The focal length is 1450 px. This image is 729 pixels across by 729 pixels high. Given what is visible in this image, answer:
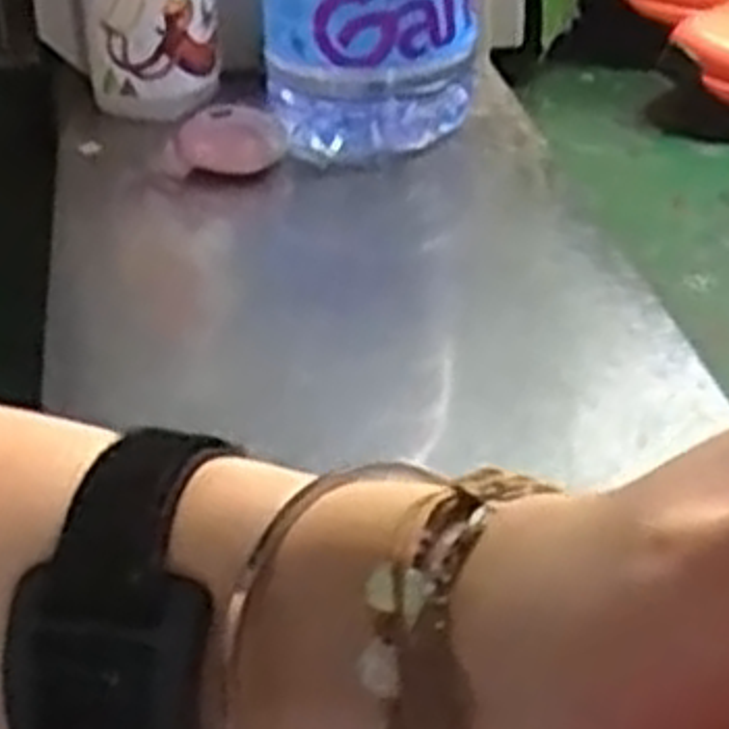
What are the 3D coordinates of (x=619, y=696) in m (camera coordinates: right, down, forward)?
(0.026, 0.034, 0.156)

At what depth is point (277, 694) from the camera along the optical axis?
22.2cm

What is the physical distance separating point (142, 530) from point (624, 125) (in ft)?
1.922

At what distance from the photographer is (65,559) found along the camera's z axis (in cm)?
24.0

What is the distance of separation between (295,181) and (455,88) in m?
0.086

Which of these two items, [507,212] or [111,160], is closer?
[507,212]

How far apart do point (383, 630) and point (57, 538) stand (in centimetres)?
6.6

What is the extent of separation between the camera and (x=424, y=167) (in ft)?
2.272

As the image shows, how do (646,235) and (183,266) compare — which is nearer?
(646,235)

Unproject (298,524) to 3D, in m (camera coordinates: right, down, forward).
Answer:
(-0.010, 0.024, 0.224)

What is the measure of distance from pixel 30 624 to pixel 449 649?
3.00 inches

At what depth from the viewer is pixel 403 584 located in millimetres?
203

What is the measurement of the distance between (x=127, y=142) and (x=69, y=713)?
0.546m

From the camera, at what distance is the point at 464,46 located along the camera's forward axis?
67.3cm

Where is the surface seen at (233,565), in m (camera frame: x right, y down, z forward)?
(-0.021, 0.032, 0.230)

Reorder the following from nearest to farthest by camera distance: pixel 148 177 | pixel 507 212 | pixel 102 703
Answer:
1. pixel 102 703
2. pixel 507 212
3. pixel 148 177

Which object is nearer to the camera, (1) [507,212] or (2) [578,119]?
(1) [507,212]

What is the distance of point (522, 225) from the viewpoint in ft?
2.097

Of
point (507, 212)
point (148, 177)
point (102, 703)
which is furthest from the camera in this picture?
point (148, 177)

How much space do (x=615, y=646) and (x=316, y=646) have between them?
0.241 ft

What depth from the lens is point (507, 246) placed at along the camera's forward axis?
2.089ft

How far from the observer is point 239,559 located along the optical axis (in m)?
0.229

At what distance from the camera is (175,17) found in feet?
2.312
